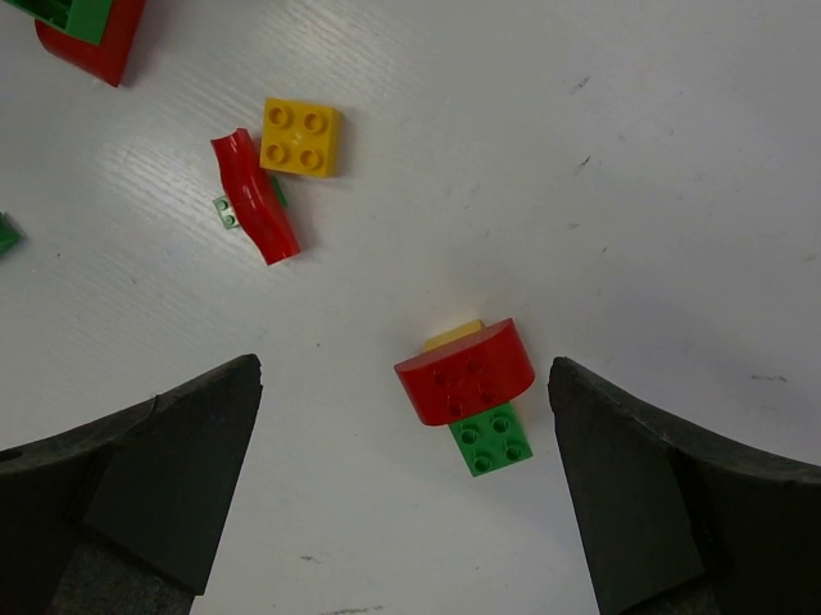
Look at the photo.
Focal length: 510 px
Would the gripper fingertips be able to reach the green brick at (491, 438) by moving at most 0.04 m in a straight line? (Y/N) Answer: N.
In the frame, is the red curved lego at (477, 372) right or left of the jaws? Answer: Right.
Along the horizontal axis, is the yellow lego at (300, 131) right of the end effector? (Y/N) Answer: N.
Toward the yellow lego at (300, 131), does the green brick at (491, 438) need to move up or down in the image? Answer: Up.
